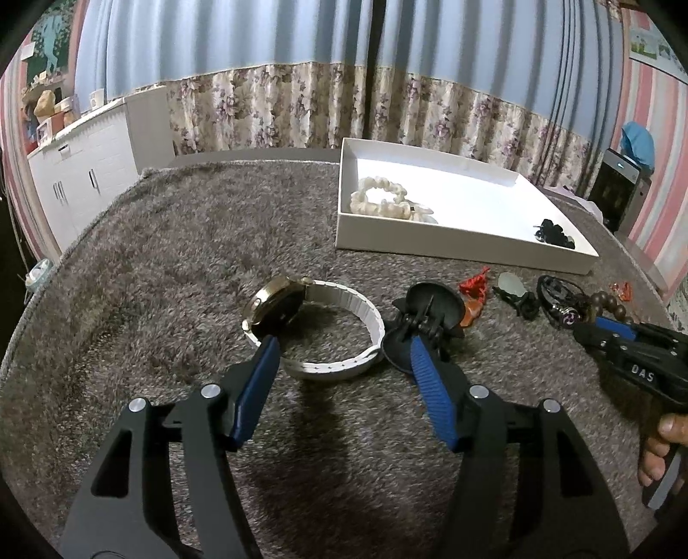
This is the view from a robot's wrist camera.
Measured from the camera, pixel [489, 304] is 19.3 cm away.
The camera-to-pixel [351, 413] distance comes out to 12.6 cm.
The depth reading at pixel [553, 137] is 119.9 cm.
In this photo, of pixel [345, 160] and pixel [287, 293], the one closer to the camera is pixel [287, 293].
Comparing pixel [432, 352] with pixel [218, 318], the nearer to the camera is pixel [432, 352].
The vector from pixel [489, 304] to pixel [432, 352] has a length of 12.9 cm.
